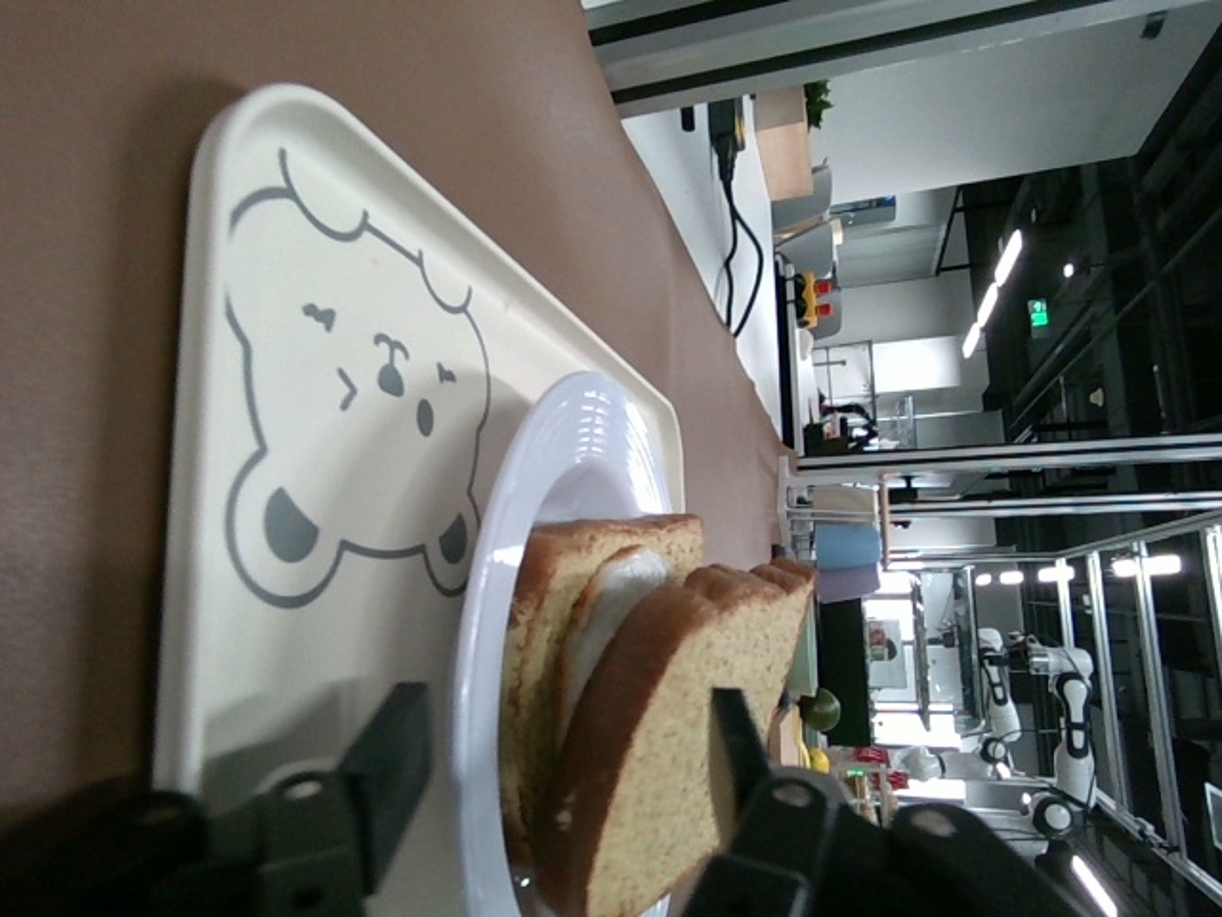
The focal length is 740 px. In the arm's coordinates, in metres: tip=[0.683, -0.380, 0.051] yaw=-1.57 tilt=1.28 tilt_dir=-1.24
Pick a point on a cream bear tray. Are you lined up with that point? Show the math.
Cream bear tray: pixel (371, 352)
Going straight down, the gripper lands at: (495, 744)
Error right in the image ≈ -0.009 m
Error up in the image ≈ 0.097 m
Image right, in the arm's axes = (cos(yaw), sin(yaw)) = (cos(-1.57), sin(-1.57)) = (0.001, -1.000)
Image up, in the arm's axes = (-sin(yaw), cos(yaw)) = (1.000, 0.001)
Move = error right × image right + error up × image up = -0.009 × (0.001, -1.000) + 0.097 × (1.000, 0.001) = (0.097, 0.009) m
Goal = tip + move = (0.683, -0.380) + (0.097, 0.009) = (0.780, -0.371) m
Length of the move = √(0.097² + 0.009²) = 0.097 m
Lined up (within 0.02 m)? 0.097 ≥ 0.02, so no
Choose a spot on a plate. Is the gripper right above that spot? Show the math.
Plate: pixel (583, 459)
Going straight down, the gripper lands at: (495, 744)
Error right in the image ≈ 0.067 m
Error up in the image ≈ 0.082 m
Image right, in the arm's axes = (cos(yaw), sin(yaw)) = (cos(-1.57), sin(-1.57)) = (0.001, -1.000)
Image up, in the arm's axes = (-sin(yaw), cos(yaw)) = (1.000, 0.001)
Move = error right × image right + error up × image up = 0.067 × (0.001, -1.000) + 0.082 × (1.000, 0.001) = (0.082, -0.067) m
Goal = tip + move = (0.683, -0.380) + (0.082, -0.067) = (0.765, -0.447) m
Length of the move = √(0.082² + (-0.067)²) = 0.106 m
Lined up (within 0.02 m)? 0.106 ≥ 0.02, so no
